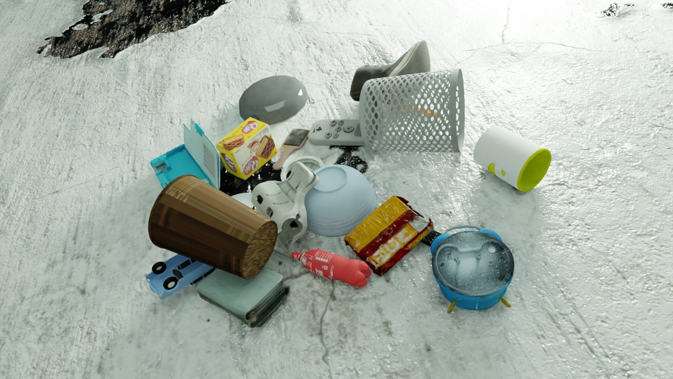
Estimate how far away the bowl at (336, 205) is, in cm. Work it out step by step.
Edges: (304, 200), (377, 200)
Real size across the view ≈ 13.4 cm
Size in the image = 377 - 304 = 73 px
Focal length ≈ 480 px
Distance = focal length × real size / size in the image = 480 × 13.4 / 73 = 88.1 cm
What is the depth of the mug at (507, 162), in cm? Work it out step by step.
Edges: (477, 141), (545, 175)
Real size across the view ≈ 13.4 cm
Size in the image = √((545 - 477)² + (175 - 141)²) = 76 px
Distance = focal length × real size / size in the image = 480 × 13.4 / 76 = 84.6 cm
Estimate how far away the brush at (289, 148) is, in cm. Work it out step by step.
Edges: (304, 129), (273, 169)
Real size across the view ≈ 11.3 cm
Size in the image = √((304 - 273)² + (169 - 129)²) = 51 px
Distance = focal length × real size / size in the image = 480 × 11.3 / 51 = 106.4 cm
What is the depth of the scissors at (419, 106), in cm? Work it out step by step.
Edges: (391, 107), (441, 109)
Real size across the view ≈ 11.0 cm
Size in the image = √((441 - 391)² + (109 - 107)²) = 50 px
Distance = focal length × real size / size in the image = 480 × 11.0 / 50 = 105.6 cm
